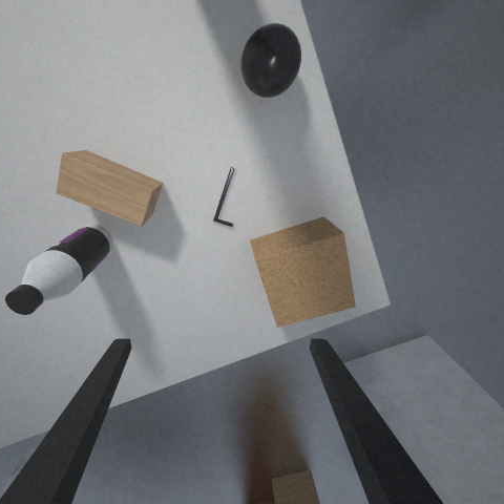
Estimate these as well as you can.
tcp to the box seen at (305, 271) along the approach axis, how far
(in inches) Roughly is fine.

9in ahead.

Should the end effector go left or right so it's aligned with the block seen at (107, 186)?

Left, as far as I can tell.

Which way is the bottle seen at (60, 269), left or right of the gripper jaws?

Left!

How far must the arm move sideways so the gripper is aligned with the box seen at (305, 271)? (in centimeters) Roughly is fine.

Looks like 12cm to the right.

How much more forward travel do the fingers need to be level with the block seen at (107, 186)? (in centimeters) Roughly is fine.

24cm or so.

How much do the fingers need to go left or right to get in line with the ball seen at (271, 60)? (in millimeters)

Estimate: 52mm to the right.

